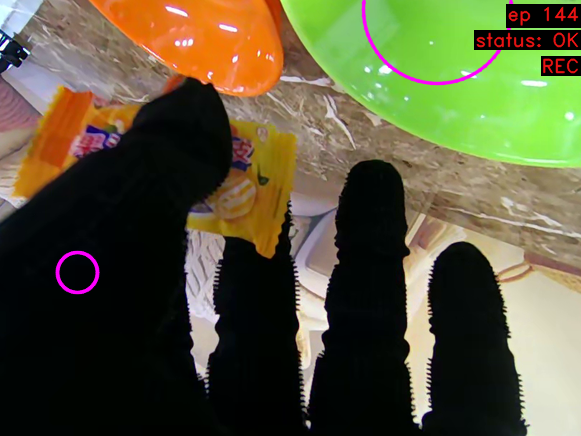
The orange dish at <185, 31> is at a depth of 245 millimetres.
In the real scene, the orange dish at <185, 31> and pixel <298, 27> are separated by 105 millimetres, point to point.
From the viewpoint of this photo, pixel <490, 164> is 295 millimetres away.
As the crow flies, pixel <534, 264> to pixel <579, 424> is 135 millimetres.
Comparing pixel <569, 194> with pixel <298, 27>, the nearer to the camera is pixel <298, 27>.
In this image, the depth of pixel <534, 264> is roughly 395 millimetres.
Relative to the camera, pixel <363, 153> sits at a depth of 377 millimetres.
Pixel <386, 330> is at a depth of 107 millimetres.
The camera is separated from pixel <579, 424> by 331 millimetres.
